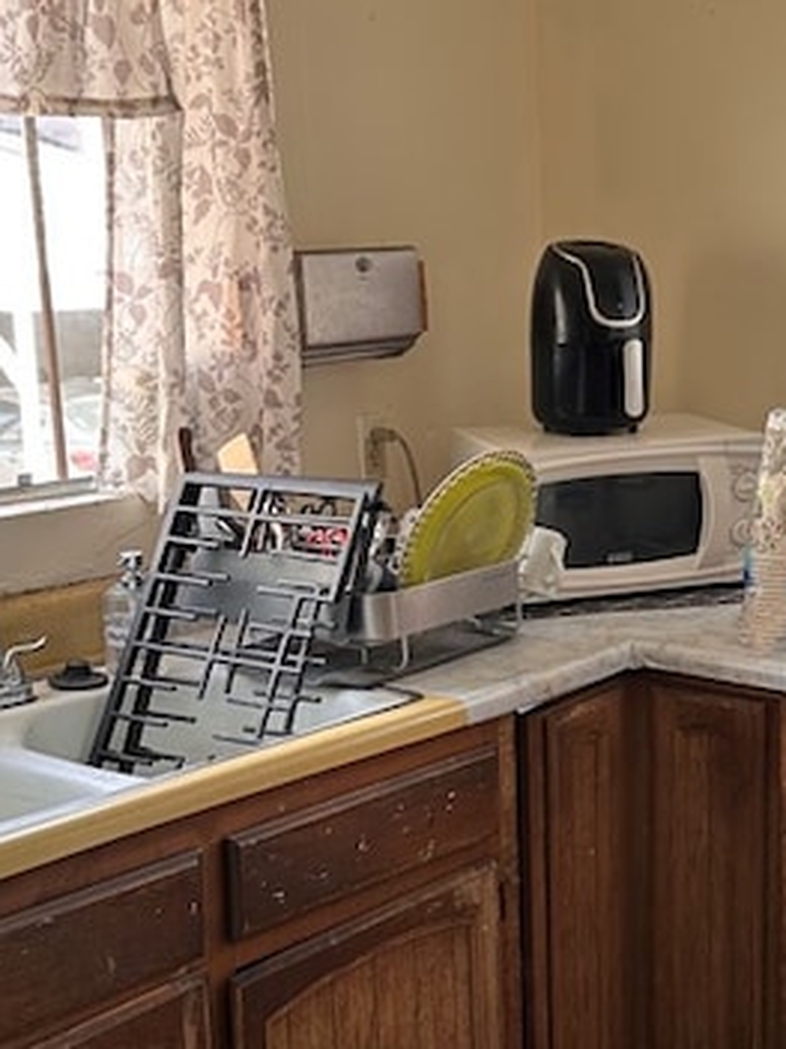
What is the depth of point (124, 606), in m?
2.416
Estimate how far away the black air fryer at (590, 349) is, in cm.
277.5
